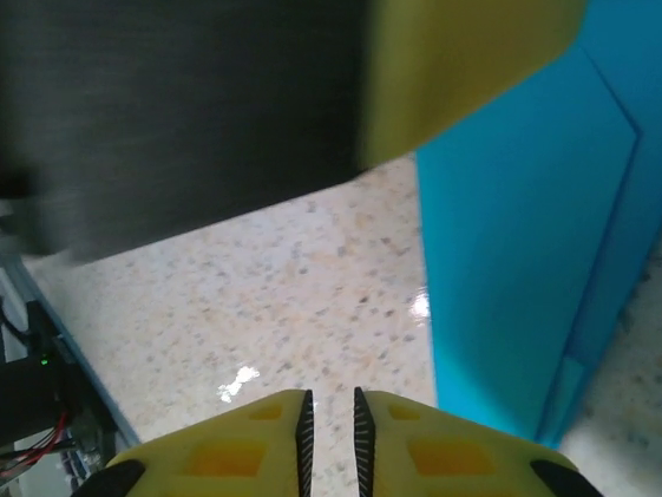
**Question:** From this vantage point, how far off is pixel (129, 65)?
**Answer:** It's roughly 0.039 m from the lens.

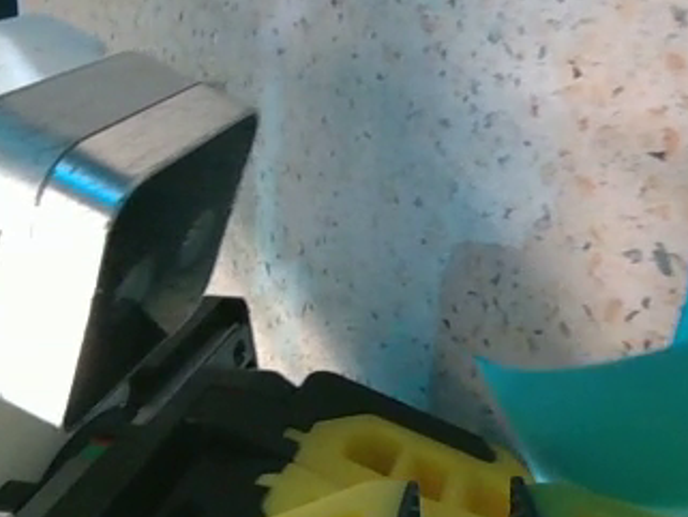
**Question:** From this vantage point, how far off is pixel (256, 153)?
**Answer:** It's roughly 0.256 m from the lens.

